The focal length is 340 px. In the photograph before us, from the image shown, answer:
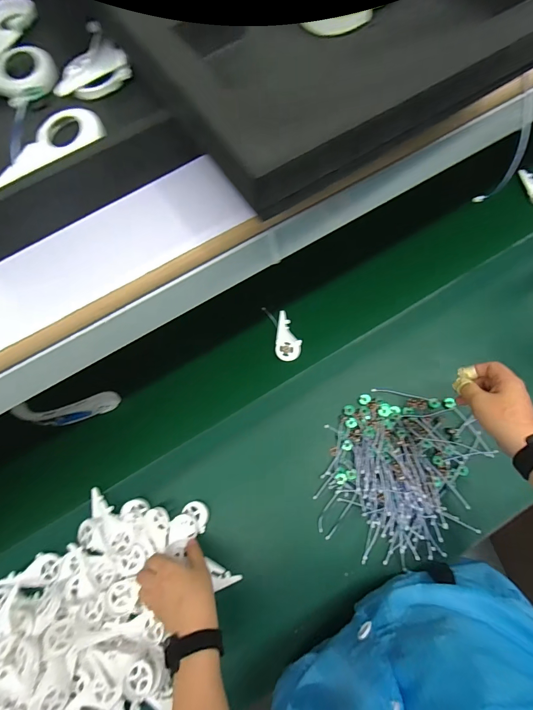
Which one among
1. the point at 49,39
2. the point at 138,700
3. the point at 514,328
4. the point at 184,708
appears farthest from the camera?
the point at 514,328

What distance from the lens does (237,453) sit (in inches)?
24.03

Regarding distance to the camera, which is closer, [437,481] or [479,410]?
[479,410]

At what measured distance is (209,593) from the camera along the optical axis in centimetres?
46.1

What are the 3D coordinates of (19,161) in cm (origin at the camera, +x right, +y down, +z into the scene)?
(-16.7, -13.1, 23.2)

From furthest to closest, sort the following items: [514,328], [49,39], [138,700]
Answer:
[514,328] > [138,700] > [49,39]

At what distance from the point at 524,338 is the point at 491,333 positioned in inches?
2.38

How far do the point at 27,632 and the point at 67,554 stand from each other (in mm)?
104

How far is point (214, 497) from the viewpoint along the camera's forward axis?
59.7cm

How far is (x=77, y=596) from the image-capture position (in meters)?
0.533

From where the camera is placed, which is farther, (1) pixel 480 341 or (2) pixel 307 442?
(1) pixel 480 341

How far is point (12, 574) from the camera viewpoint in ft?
1.845

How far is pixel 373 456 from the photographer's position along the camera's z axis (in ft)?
1.888

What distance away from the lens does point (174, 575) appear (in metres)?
0.472

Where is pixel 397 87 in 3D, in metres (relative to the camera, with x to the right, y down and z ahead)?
(0.066, -0.134, 0.172)

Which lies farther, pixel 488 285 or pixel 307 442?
pixel 488 285

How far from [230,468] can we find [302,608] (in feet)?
0.782

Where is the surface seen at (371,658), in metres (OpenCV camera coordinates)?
(0.097, 0.280, 0.316)

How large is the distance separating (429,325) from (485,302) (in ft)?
0.387

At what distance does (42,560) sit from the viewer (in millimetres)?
576

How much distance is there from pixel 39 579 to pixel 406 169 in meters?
0.773

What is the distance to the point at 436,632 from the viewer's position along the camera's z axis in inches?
11.82

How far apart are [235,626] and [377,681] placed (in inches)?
11.79
